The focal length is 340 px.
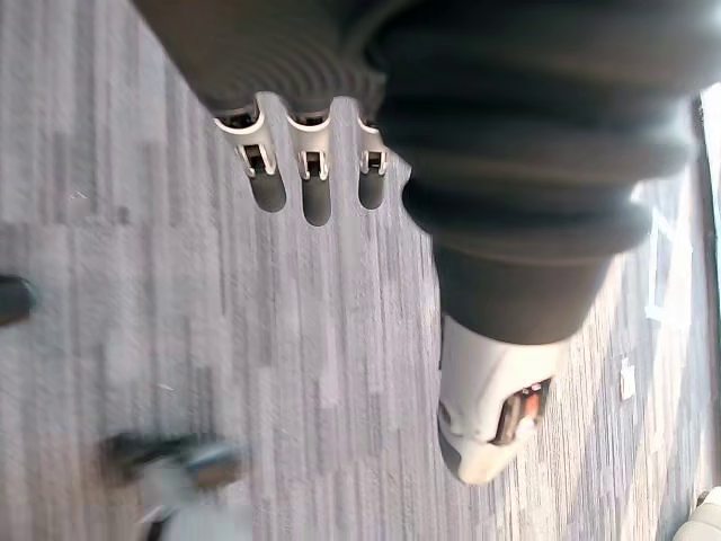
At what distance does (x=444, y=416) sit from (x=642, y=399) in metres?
2.08

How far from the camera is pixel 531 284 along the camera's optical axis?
0.226 ft

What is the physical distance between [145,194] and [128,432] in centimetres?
36.9

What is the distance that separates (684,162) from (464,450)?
87mm

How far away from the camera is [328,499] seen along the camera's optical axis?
27.93 inches

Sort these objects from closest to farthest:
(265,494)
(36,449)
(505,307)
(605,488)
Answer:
(505,307) → (36,449) → (265,494) → (605,488)

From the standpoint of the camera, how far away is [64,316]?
48.9 centimetres

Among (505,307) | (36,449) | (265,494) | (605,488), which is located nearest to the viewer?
(505,307)

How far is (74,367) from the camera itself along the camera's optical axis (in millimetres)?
493

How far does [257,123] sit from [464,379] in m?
0.11

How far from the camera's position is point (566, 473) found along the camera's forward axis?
4.058 feet

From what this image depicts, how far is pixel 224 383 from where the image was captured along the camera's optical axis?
0.60 meters

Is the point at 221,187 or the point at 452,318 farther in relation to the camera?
the point at 221,187

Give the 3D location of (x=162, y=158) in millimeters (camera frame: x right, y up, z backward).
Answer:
(-335, 197, -557)

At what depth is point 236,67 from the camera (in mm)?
78

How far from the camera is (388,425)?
0.80 meters

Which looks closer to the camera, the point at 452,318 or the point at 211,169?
the point at 452,318

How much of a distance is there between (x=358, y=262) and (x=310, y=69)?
2.262 feet

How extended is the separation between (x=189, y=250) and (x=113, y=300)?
0.13 m

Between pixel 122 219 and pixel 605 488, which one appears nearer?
pixel 122 219

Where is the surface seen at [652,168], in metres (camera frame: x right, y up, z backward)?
(0.048, 0.019, -0.058)

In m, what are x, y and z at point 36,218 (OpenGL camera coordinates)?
(-0.463, 0.086, -0.474)

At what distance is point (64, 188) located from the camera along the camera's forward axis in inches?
19.32
